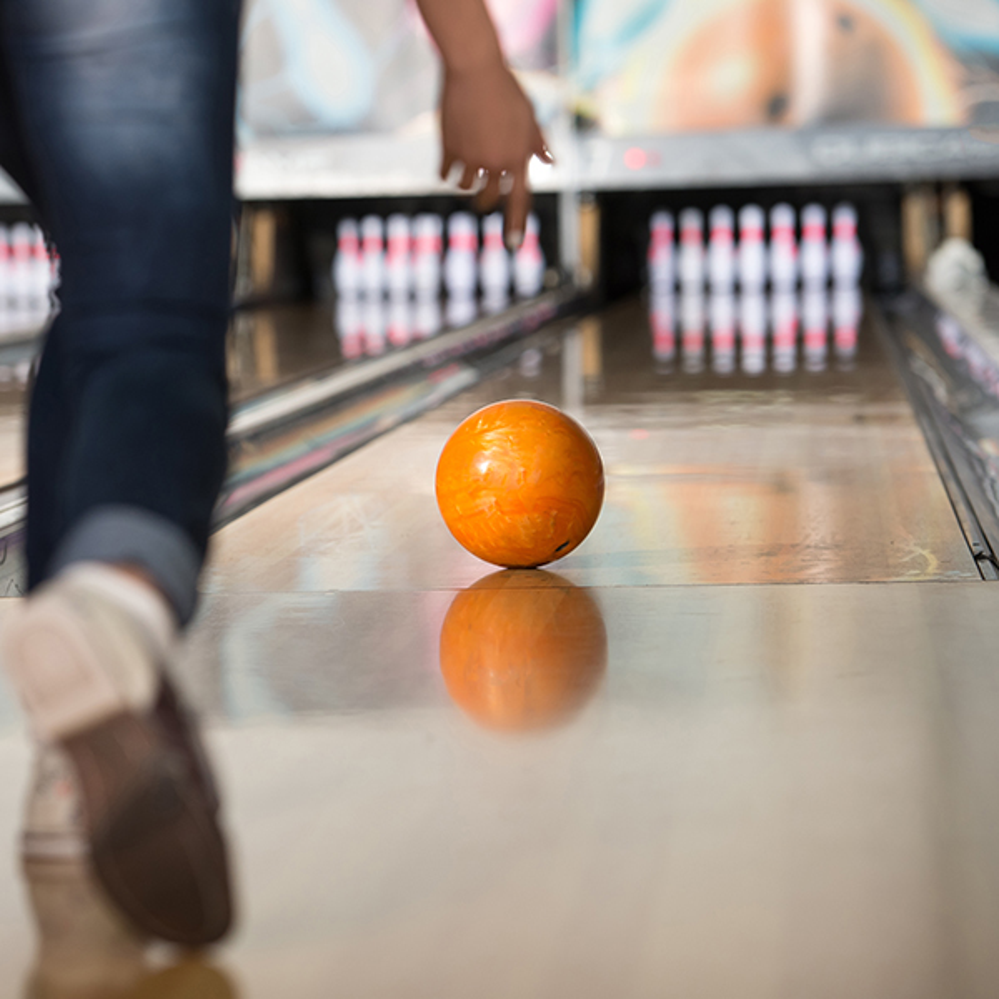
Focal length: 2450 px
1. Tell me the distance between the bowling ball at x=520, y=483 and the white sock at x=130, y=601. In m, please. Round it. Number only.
1.4
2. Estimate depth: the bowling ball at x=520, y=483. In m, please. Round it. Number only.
3.4
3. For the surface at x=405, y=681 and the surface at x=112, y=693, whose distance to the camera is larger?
surface at x=405, y=681
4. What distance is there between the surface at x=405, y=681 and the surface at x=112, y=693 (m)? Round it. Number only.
0.8
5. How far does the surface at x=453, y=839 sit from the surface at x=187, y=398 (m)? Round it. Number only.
0.5
